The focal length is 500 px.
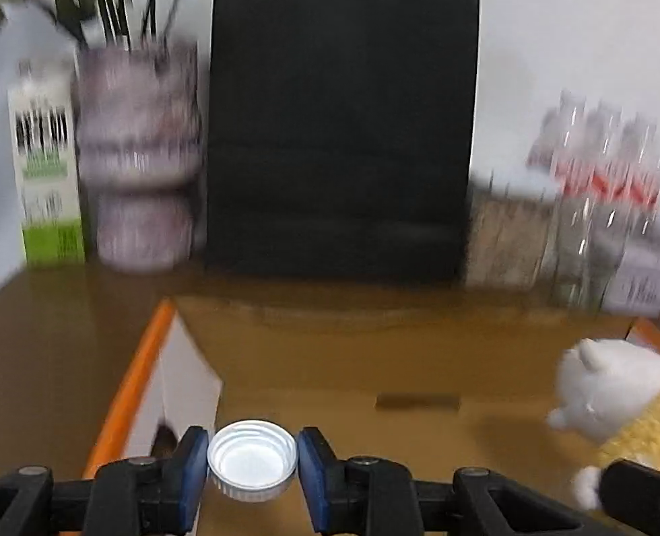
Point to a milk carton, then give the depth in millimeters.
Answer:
(46, 174), 478 millimeters

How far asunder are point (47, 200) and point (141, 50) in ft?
0.660

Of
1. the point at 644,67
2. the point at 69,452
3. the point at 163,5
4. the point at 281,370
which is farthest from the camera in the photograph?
the point at 644,67

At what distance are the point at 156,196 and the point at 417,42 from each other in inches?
11.87

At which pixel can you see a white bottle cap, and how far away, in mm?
[251,468], 128 mm

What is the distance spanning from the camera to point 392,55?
44.5 cm

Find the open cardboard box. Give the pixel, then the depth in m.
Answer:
(393,362), 0.319 m

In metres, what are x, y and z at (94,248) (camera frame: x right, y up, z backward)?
(-0.276, 0.027, -0.549)

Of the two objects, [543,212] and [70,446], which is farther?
[543,212]

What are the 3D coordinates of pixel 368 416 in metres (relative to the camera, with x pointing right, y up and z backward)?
(0.027, -0.095, -0.316)

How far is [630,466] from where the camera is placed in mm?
123

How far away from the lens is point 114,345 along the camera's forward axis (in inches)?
14.71

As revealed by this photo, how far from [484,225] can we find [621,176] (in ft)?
0.761

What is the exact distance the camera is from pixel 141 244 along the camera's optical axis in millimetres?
500

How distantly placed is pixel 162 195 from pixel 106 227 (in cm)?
7.5

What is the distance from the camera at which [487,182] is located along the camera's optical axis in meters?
0.491

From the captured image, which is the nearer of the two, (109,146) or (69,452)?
(69,452)

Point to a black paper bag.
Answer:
(340,120)

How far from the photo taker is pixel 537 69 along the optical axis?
555 mm

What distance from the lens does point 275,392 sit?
1.045 feet

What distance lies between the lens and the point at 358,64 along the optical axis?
1.474 feet
